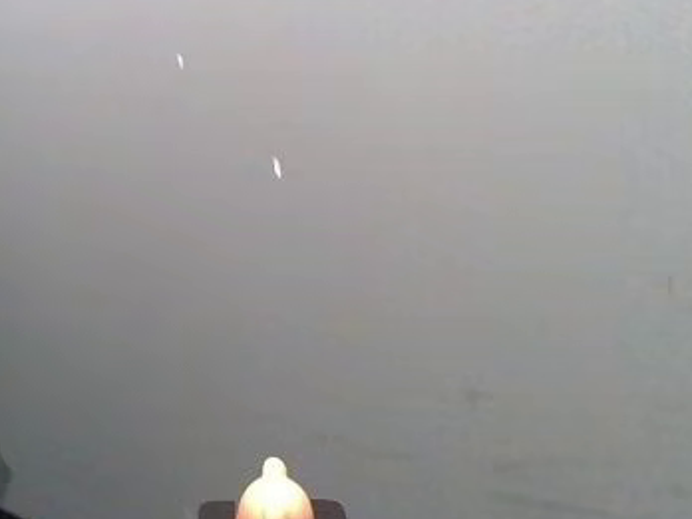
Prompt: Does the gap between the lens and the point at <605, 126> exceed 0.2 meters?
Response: Yes.

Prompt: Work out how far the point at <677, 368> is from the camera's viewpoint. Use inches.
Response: Estimated at 15.5 inches.

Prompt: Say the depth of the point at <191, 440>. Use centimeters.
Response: I'd estimate 61.8 centimeters.

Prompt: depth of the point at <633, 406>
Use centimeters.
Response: I'd estimate 40.9 centimeters.

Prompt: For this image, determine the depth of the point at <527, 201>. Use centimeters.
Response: That's 42.1 centimeters.

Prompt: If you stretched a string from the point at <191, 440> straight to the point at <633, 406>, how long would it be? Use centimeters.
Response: Just about 34.5 centimeters.

